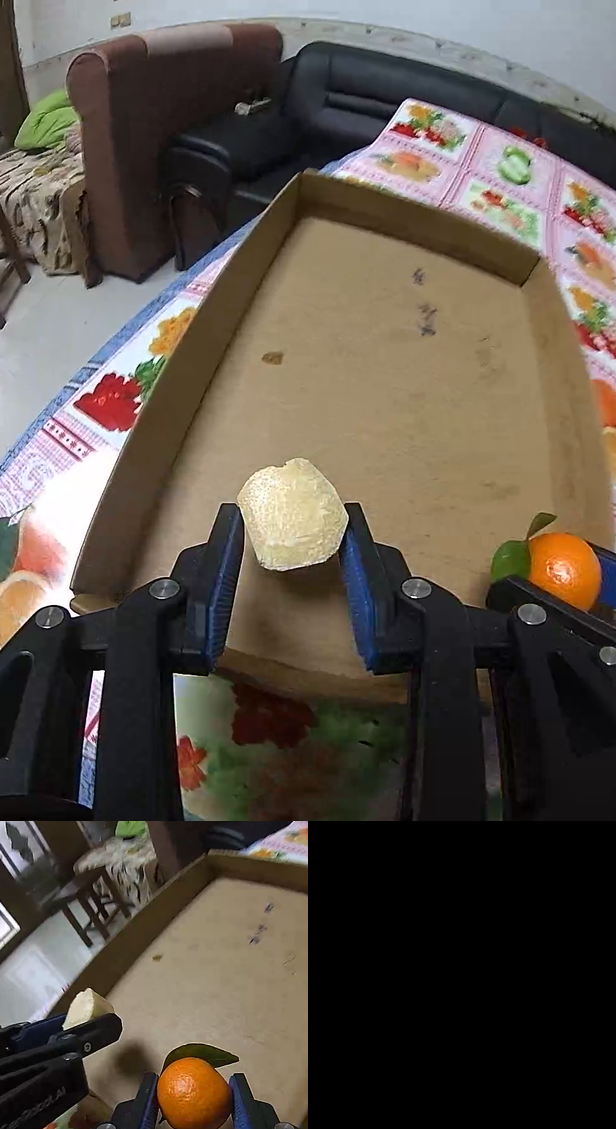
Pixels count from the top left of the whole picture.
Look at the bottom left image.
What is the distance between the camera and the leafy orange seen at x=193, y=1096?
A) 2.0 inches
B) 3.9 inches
B
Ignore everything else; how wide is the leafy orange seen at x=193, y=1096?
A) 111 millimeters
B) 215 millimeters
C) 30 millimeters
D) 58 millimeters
C
